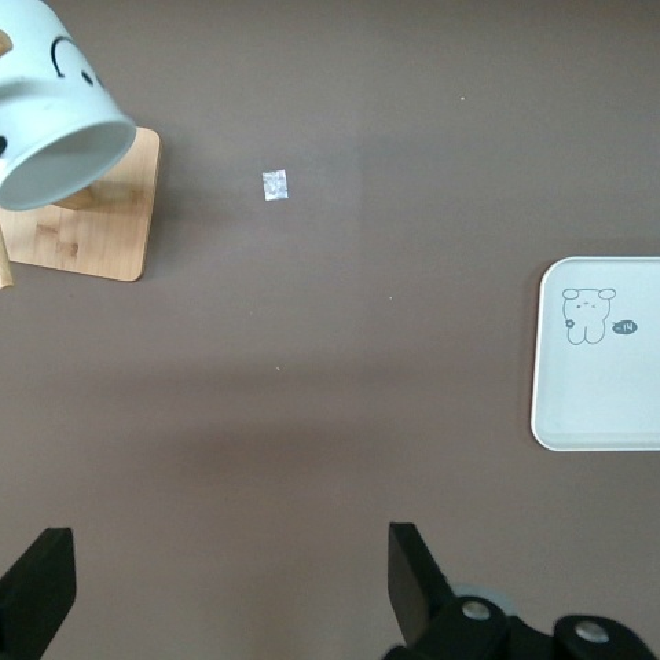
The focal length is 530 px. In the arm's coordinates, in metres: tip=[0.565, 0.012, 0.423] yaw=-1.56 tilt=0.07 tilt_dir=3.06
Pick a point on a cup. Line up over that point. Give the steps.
Cup: at (39, 124)
Going straight down, the gripper lands at: (261, 331)
Gap right in the image ≈ -0.105 m
Gap up in the image ≈ 0.155 m
Image right, in the arm's axes = (cos(yaw), sin(yaw)) = (cos(-1.56), sin(-1.56)) = (0.011, -1.000)
Image up, in the arm's axes = (-sin(yaw), cos(yaw)) = (1.000, 0.011)
Move = gap right × image right + gap up × image up = -0.105 × (0.011, -1.000) + 0.155 × (1.000, 0.011) = (0.154, 0.107) m
Goal = tip + move = (0.565, 0.012) + (0.154, 0.107) = (0.719, 0.119) m
Distance to move = √(0.154² + 0.107²) = 0.188 m
Lined up already (within 0.02 m)? 0.188 ≥ 0.02, so no
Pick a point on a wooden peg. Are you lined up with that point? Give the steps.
Wooden peg: at (6, 278)
Going straight down, the gripper lands at: (261, 331)
Gap right in the image ≈ -0.152 m
Gap up in the image ≈ 0.075 m
Image right, in the arm's axes = (cos(yaw), sin(yaw)) = (cos(-1.56), sin(-1.56)) = (0.011, -1.000)
Image up, in the arm's axes = (-sin(yaw), cos(yaw)) = (1.000, 0.011)
Move = gap right × image right + gap up × image up = -0.152 × (0.011, -1.000) + 0.075 × (1.000, 0.011) = (0.073, 0.153) m
Goal = tip + move = (0.565, 0.012) + (0.073, 0.153) = (0.638, 0.165) m
Distance to move = √(0.073² + 0.153²) = 0.170 m
Lined up (within 0.02 m)? 0.170 ≥ 0.02, so no
